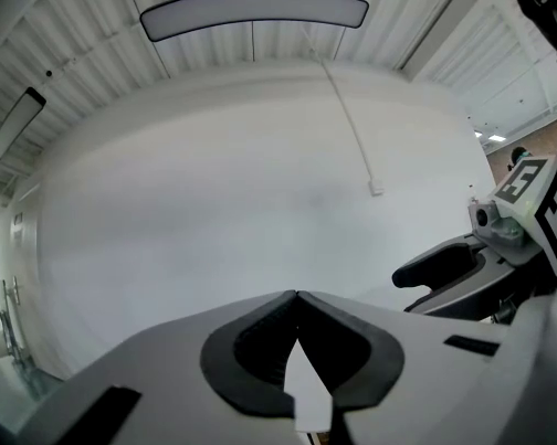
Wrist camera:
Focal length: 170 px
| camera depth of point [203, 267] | 72.9 centimeters |
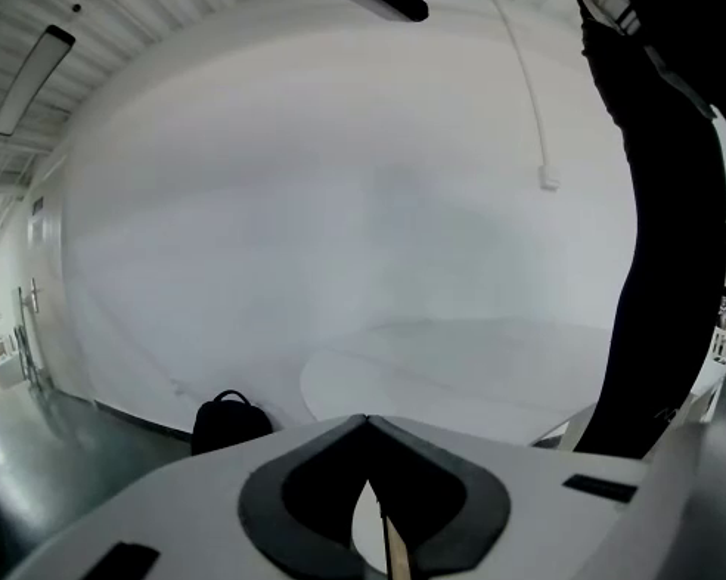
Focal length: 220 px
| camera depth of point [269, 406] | 75.6 centimeters |
